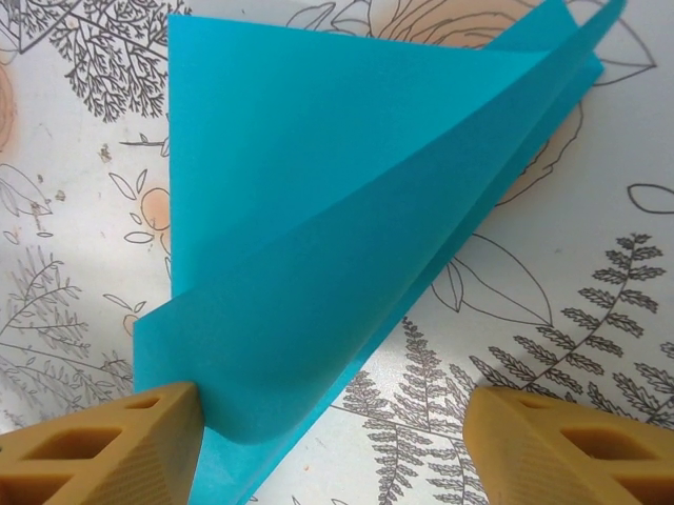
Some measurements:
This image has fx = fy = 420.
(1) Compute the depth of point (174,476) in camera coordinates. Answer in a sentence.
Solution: The camera sees point (174,476) at a depth of 8.1 centimetres.
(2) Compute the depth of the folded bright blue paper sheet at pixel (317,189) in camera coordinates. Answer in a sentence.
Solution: The camera sees the folded bright blue paper sheet at pixel (317,189) at a depth of 8.6 centimetres.
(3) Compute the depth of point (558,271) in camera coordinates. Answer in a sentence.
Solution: The camera sees point (558,271) at a depth of 7.6 centimetres.
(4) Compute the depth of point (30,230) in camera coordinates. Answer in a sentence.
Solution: The camera sees point (30,230) at a depth of 13.6 centimetres.
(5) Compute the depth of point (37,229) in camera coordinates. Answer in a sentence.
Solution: The camera sees point (37,229) at a depth of 13.4 centimetres.
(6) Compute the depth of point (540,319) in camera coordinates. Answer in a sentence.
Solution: The camera sees point (540,319) at a depth of 8.0 centimetres.
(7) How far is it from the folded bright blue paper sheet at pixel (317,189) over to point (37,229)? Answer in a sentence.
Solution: Measured point to point, the folded bright blue paper sheet at pixel (317,189) and point (37,229) are 10.6 centimetres apart.
